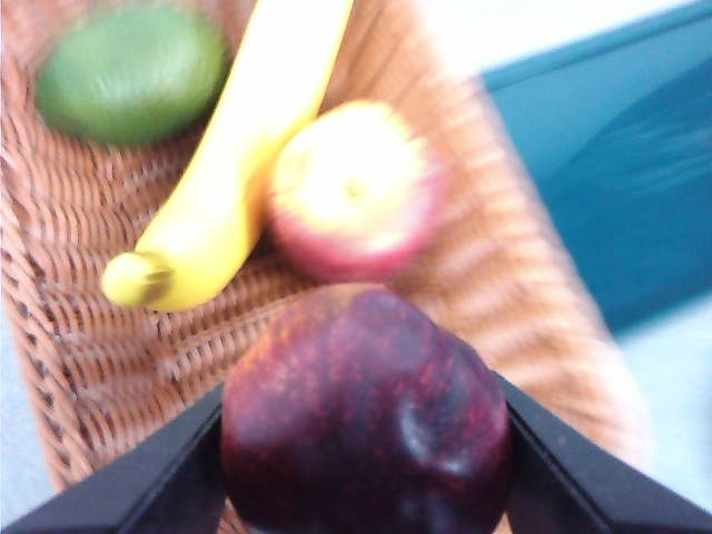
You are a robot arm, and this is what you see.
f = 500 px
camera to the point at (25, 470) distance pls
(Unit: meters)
Maybe 0.228 m.

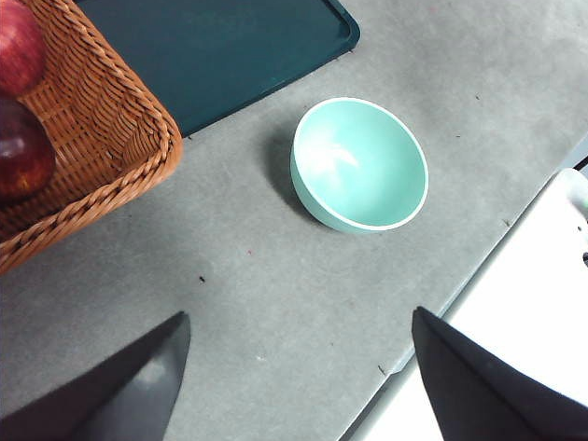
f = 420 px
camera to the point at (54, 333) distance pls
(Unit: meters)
Maybe 0.276 m.

